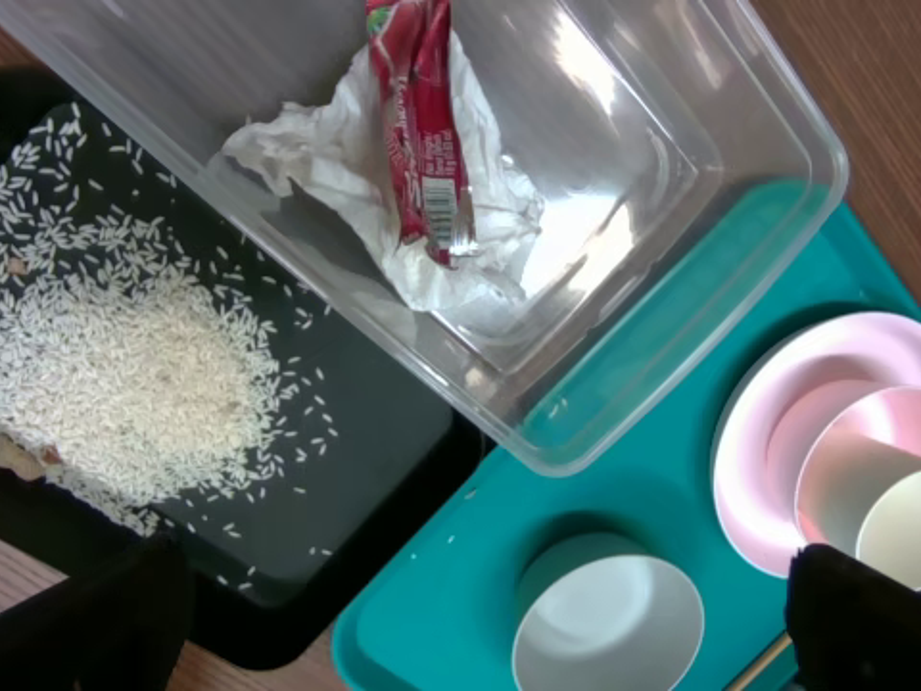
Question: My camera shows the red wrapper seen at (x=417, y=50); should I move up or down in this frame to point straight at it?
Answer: up

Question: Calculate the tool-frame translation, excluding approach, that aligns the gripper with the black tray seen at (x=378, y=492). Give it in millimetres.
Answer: left 67 mm / down 162 mm

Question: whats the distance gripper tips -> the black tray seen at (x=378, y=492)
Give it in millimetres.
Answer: about 279 mm

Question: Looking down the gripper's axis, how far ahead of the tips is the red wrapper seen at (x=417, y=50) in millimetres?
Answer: about 226 mm

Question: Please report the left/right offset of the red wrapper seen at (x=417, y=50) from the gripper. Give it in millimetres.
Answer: left 33 mm

